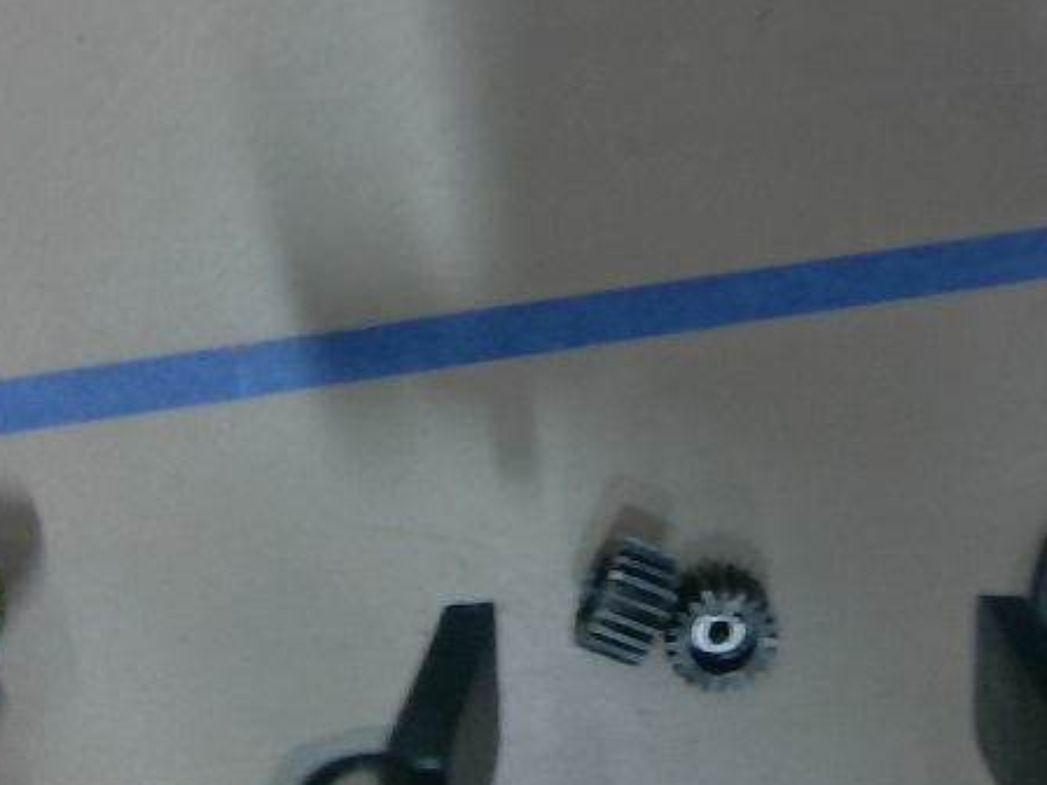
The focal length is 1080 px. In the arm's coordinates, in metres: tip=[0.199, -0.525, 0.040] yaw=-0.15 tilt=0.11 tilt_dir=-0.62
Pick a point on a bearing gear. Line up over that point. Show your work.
Bearing gear: at (723, 634)
Spot straight below the gripper: (690, 518)
Gap right in the image ≈ 0.005 m
Gap up in the image ≈ -0.021 m
Image right, in the arm's axes = (cos(yaw), sin(yaw)) = (cos(-0.15), sin(-0.15)) = (0.989, -0.149)
Image up, in the arm's axes = (-sin(yaw), cos(yaw)) = (0.149, 0.989)
Move = gap right × image right + gap up × image up = 0.005 × (0.989, -0.149) + (-0.021) × (0.149, 0.989) = (0.002, -0.022) m
Target = tip + move = (0.199, -0.525) + (0.002, -0.022) = (0.201, -0.547) m
Length of the move = √(0.002² + (-0.022)²) = 0.022 m
Lined up before moving (within 0.02 m)? 0.022 ≥ 0.02, so no
